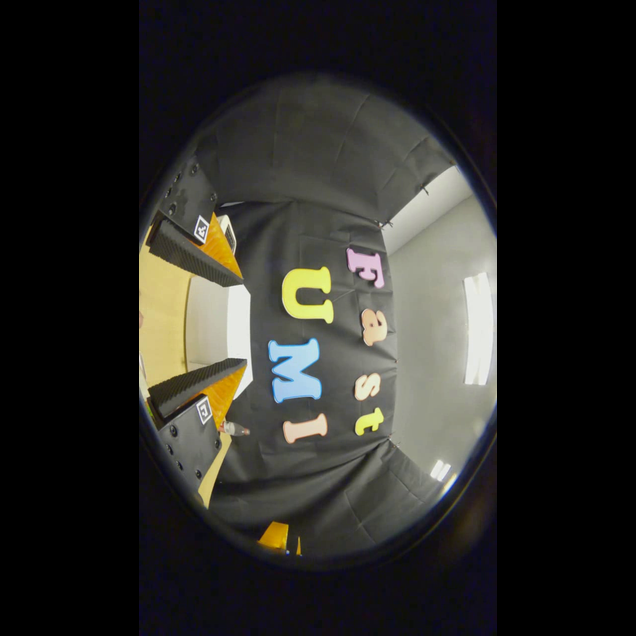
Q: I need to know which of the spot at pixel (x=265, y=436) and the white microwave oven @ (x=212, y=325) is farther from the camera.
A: the spot at pixel (x=265, y=436)
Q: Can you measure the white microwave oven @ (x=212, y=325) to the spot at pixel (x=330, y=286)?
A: approx. 79 cm
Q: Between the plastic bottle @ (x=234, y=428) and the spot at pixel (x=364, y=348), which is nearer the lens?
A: the plastic bottle @ (x=234, y=428)
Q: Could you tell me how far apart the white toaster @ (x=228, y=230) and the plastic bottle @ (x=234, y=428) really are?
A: approx. 90 cm
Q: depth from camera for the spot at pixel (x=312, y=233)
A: approx. 96 cm
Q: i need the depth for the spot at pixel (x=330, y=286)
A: approx. 100 cm
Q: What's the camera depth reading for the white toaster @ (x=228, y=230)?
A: approx. 54 cm
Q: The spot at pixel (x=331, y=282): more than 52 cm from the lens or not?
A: yes
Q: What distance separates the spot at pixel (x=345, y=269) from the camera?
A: approx. 106 cm
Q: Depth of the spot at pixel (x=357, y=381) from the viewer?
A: approx. 100 cm
